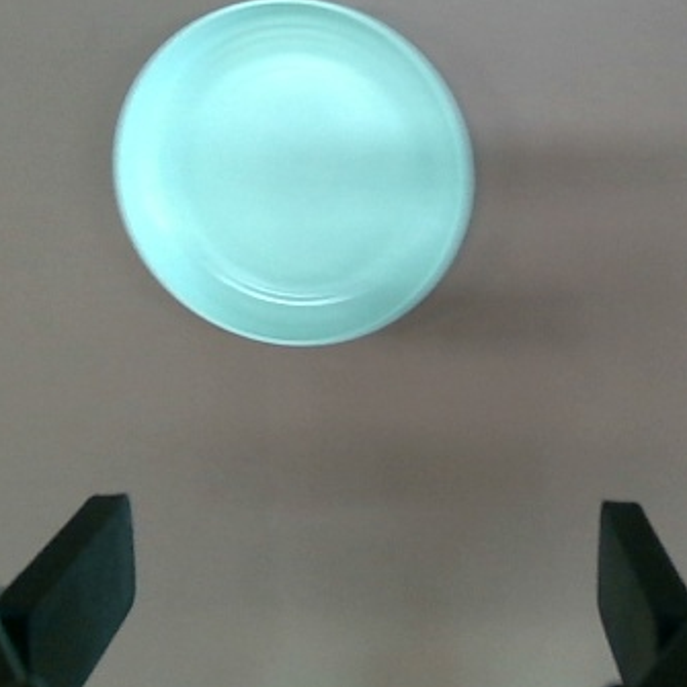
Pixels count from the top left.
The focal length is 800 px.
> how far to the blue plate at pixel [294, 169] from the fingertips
32.2cm.
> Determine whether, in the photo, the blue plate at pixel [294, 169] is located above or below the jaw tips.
Above.
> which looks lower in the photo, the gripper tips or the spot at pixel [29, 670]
The spot at pixel [29, 670].
